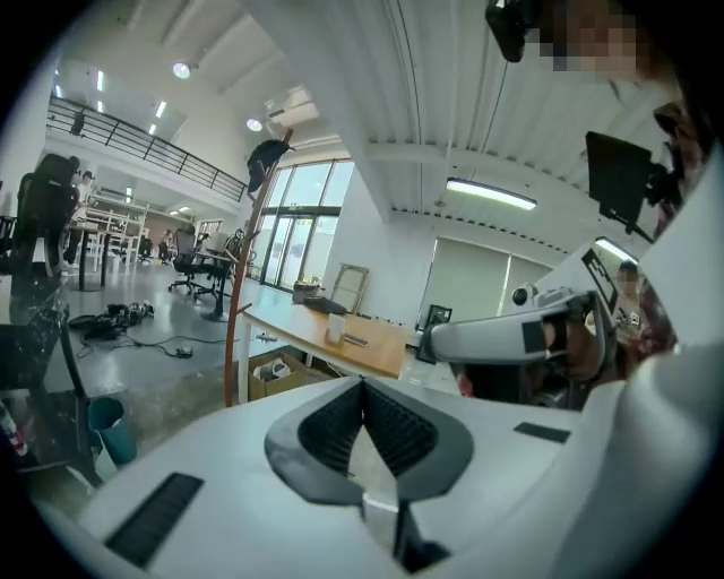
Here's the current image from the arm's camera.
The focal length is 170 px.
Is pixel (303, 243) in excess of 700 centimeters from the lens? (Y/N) N
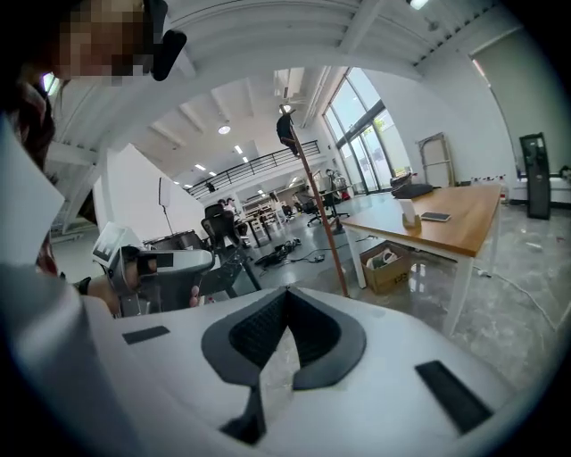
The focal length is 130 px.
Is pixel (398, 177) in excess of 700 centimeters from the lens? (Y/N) N
